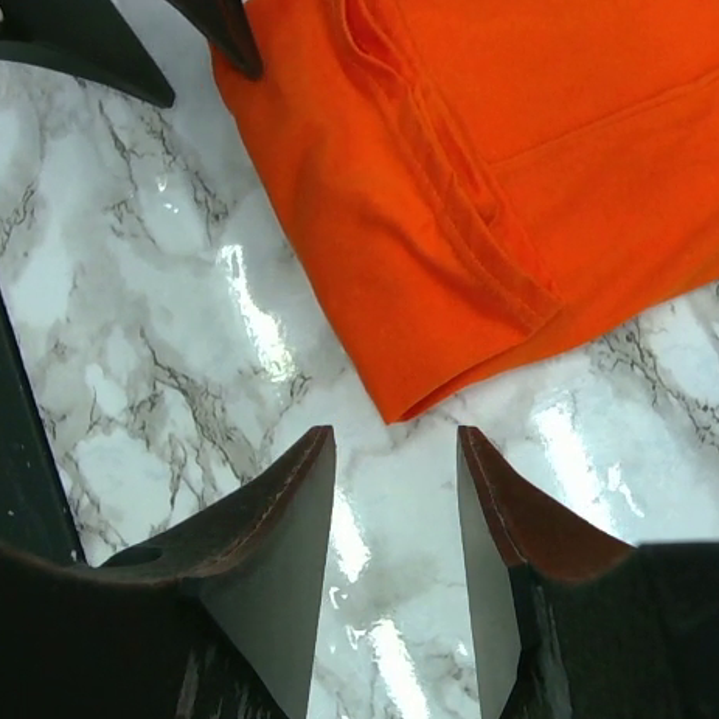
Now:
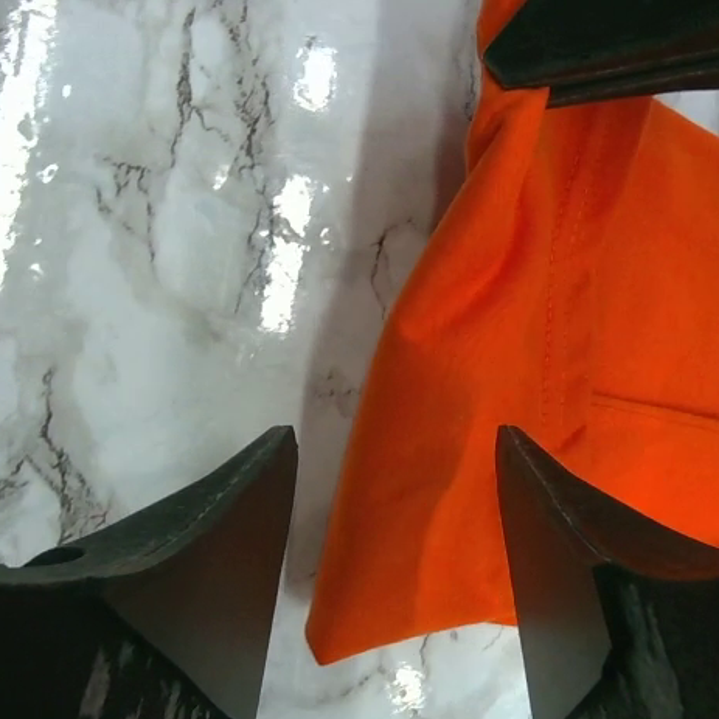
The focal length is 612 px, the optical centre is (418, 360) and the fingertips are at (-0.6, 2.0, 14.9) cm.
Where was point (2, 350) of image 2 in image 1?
[116, 331]
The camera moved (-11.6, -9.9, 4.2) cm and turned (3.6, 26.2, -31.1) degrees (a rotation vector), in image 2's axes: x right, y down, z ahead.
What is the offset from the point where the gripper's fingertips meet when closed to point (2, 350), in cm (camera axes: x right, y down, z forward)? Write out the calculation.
Match in image 1: (116, 331)
Lens distortion: small
Without the rotation = (116, 331) rotated by (-3.6, -26.2, 31.1) degrees = (-263, 53)
Disparity in y = 53 - 350 = -297 px
Pixels from centre = 53 - 360 = -307 px
Depth = (focal length · move down - pixels from centre · move ahead) / disparity = (612 · (-9.9) - (-307) · 4.2) / (-297) = (-6058.8 - (-1289.4)) / (-297) = -4769.4 / (-297) = 16.1 cm
Right of the camera ≈ -11.1 cm
Down from the camera ≈ -0.3 cm
From the fingertips = (right, down, depth) - fingertips = (-11.1, -0.3, 16.1) - (-0.6, 2.0, 14.9) = (-10.5, -2.3, 1.2) cm
Between the fingers? no
